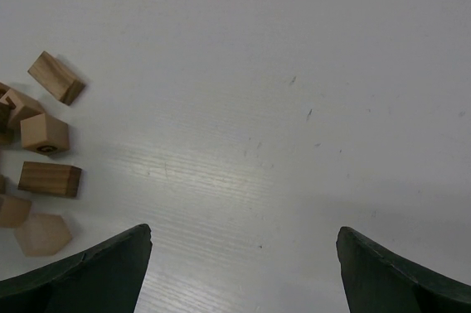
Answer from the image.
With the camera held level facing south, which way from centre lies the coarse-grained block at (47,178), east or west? East
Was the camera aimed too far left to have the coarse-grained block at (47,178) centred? No
